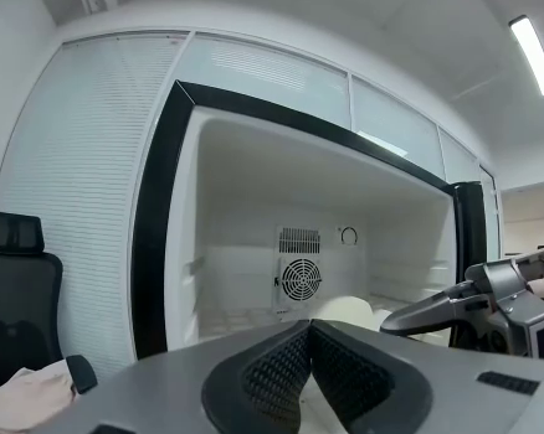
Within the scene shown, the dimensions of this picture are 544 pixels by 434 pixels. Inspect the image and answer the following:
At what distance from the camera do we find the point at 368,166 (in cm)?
16.9

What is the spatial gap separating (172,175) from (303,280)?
288 mm

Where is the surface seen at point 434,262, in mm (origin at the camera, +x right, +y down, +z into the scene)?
(264, 73, 231)

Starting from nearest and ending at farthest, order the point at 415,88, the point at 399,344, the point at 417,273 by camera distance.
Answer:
1. the point at 399,344
2. the point at 417,273
3. the point at 415,88

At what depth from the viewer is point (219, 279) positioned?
30.0cm

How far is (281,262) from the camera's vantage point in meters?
0.331

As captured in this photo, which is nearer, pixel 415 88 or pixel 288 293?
pixel 288 293

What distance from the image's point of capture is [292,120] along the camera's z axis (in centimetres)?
14.2

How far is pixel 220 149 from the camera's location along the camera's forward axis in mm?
153

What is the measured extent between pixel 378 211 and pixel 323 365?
0.327 m

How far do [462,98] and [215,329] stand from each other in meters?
3.485

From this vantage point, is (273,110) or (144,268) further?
(273,110)

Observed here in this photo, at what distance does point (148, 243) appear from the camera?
103 millimetres

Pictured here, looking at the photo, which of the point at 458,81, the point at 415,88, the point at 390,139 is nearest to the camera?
the point at 390,139

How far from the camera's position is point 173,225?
0.110 m

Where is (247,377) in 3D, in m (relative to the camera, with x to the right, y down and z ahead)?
(-0.012, 0.060, 0.057)

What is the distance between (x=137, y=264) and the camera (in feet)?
0.326

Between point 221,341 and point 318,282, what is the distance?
29.4 cm

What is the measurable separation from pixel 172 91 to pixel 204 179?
0.265 ft

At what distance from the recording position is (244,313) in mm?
280

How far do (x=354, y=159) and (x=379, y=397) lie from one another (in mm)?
174

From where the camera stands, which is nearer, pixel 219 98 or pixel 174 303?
pixel 174 303

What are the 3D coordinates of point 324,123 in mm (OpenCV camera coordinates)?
(44, -83, 152)
